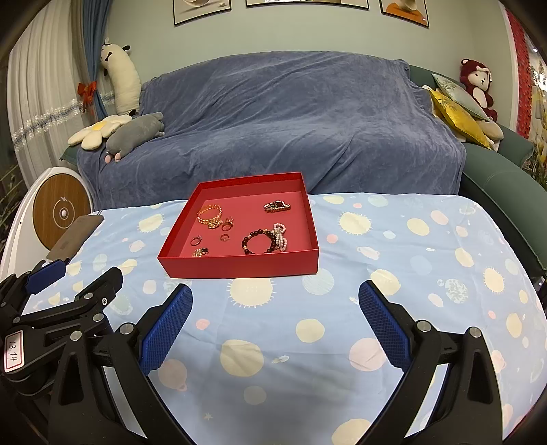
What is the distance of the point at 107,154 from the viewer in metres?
0.951

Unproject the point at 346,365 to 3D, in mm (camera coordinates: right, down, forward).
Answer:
(83, 163, 188)

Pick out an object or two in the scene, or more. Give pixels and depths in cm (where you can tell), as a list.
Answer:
- gold chain bracelet [209, 212]
- red tray [239, 267]: 28.7 cm
- pearl string [280, 236]
- dark bead bracelet [258, 241]
- gold clip [277, 206]: 42.6 cm

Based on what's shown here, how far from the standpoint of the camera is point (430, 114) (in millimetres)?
941

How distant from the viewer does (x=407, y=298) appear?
0.240 meters

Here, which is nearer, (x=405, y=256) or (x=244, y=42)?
(x=405, y=256)

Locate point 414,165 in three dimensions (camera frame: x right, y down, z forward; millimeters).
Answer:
(646, -261, 782)

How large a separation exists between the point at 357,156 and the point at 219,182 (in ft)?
2.005

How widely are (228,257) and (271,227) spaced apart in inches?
5.30

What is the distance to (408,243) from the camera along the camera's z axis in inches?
12.67

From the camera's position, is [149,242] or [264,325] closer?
[264,325]

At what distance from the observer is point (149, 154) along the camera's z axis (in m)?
0.910

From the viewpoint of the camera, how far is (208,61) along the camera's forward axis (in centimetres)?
115.1

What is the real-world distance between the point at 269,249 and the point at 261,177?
18.5cm

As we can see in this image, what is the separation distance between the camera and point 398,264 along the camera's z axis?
0.950 feet

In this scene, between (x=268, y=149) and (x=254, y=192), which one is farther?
(x=268, y=149)

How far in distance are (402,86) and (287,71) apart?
2.604 ft

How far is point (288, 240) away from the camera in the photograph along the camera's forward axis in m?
0.358
